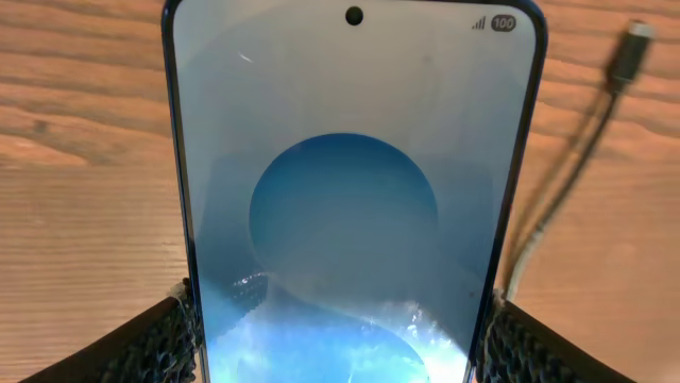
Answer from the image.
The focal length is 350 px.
> How much more must the gripper move forward for its fingers to be level with the phone?
0.5cm.
> Determine the left-right offset of the phone from the fingertips.
Right 0.3cm.
> Looking at the wrist feed, should the fingers be moved up or down to point at the phone?
a. down
b. up
b
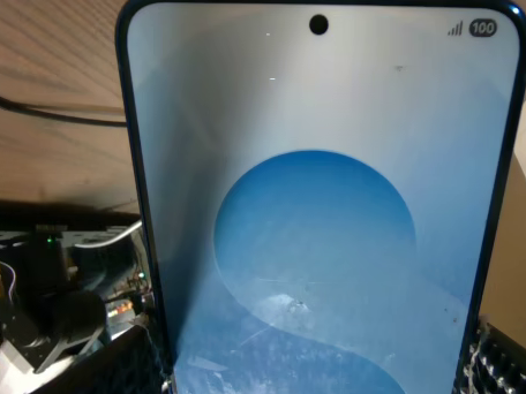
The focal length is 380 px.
> Determine the left-right offset of the phone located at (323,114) from the fingertips.
Right 0.2cm.
> Looking at the wrist feed, should the fingers be moved up or down to point at the phone?
a. down
b. up
b
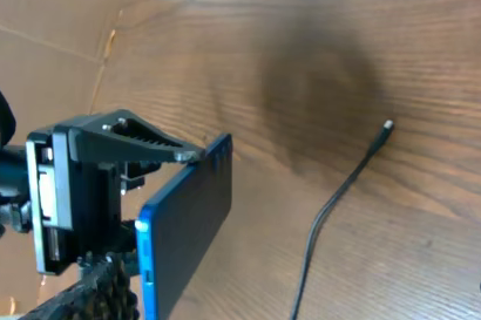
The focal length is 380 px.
> Determine the left-right offset of the phone from the fingertips.
a. right 6.7cm
b. left 6.7cm
b
